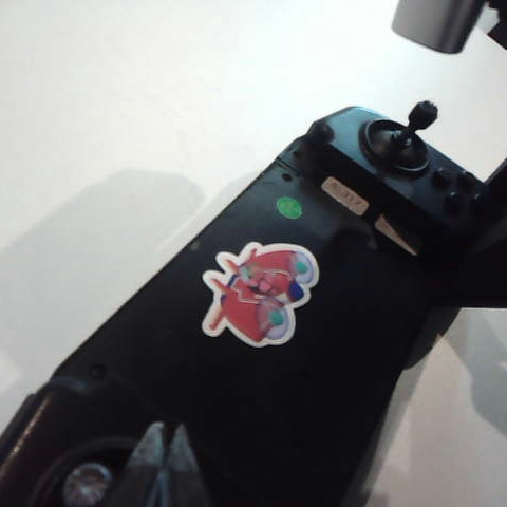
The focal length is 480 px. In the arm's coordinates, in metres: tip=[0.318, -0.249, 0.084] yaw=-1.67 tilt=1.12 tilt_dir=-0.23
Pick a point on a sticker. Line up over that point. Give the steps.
Sticker: at (260, 292)
Going straight down, the gripper lands at: (127, 487)
Offset right in the picture ≈ 0.031 m
Offset up in the picture ≈ 0.054 m
Picture right, in the arm's axes = (cos(yaw), sin(yaw)) = (cos(-1.67), sin(-1.67)) = (-0.099, -0.995)
Picture up, in the arm's axes = (-sin(yaw), cos(yaw)) = (0.995, -0.099)
Move = offset right × picture right + offset up × picture up = 0.031 × (-0.099, -0.995) + 0.054 × (0.995, -0.099) = (0.051, -0.036) m
Goal = tip + move = (0.318, -0.249) + (0.051, -0.036) = (0.369, -0.285) m
Distance to move = √(0.051² + (-0.036)²) = 0.062 m
Lined up before moving (within 0.02 m)? 0.062 ≥ 0.02, so no
